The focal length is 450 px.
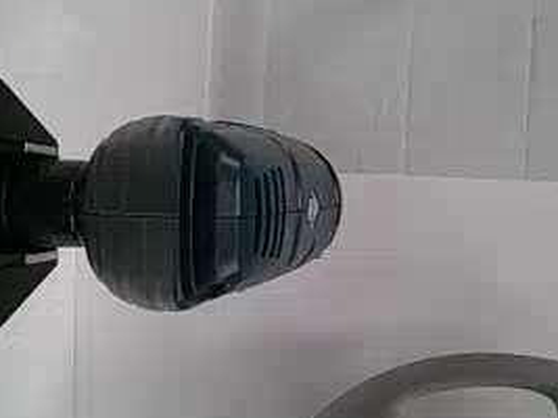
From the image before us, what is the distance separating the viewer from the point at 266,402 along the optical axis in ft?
1.126

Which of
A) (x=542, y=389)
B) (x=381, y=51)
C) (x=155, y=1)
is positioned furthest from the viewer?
(x=381, y=51)

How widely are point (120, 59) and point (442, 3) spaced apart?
0.729 meters

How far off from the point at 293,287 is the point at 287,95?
64.5 centimetres

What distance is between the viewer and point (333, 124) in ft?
3.017

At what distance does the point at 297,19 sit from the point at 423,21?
247 mm

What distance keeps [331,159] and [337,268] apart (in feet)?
1.979

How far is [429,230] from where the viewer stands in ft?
1.111

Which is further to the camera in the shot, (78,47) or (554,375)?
(78,47)

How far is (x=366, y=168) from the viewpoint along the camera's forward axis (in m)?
0.924

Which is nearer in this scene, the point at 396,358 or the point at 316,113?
the point at 396,358

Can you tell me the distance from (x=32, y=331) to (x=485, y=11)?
38.11 inches

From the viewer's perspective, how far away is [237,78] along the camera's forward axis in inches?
35.89

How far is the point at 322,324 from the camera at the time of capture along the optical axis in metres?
0.341

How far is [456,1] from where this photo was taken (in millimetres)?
913

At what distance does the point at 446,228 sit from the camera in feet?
1.111

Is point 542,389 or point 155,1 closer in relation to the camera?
point 542,389

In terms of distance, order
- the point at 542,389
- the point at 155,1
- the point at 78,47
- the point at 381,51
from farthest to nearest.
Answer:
the point at 381,51 > the point at 155,1 > the point at 78,47 > the point at 542,389

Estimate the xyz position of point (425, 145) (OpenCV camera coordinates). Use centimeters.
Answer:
(28.8, -12.7, 92.4)

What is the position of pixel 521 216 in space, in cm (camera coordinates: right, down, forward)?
(17.2, 0.5, 33.8)

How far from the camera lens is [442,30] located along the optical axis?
915mm

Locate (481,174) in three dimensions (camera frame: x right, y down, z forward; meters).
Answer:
(0.397, -0.069, 0.927)

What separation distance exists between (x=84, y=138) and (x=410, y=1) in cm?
78.1
